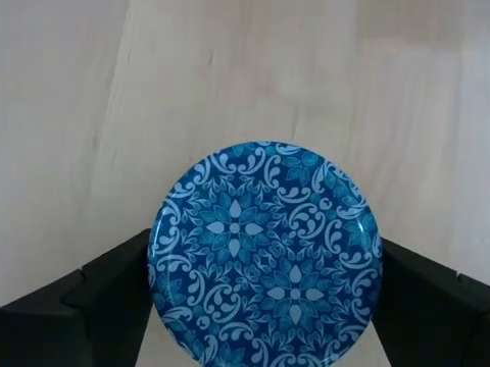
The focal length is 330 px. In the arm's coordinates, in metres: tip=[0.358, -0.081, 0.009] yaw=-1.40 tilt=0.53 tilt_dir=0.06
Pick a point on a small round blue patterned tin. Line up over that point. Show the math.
Small round blue patterned tin: at (265, 256)
Spot straight below the gripper: (256, 244)
Offset right in the image ~ -0.001 m
Offset up in the image ~ -0.003 m
Image right, in the arm's axes = (cos(yaw), sin(yaw)) = (cos(-1.40), sin(-1.40)) = (0.170, -0.985)
Image up, in the arm's axes = (-sin(yaw), cos(yaw)) = (0.985, 0.170)
Move = offset right * image right + offset up * image up = -0.001 * (0.170, -0.985) + (-0.003) * (0.985, 0.170) = (-0.003, 0.000) m
Goal = tip + move = (0.358, -0.081) + (-0.003, 0.000) = (0.355, -0.081) m
Length of the move = sqrt((-0.003)**2 + 0.000**2) = 0.003 m
Lined up before the move (within 0.02 m)? 0.003 < 0.02, so yes
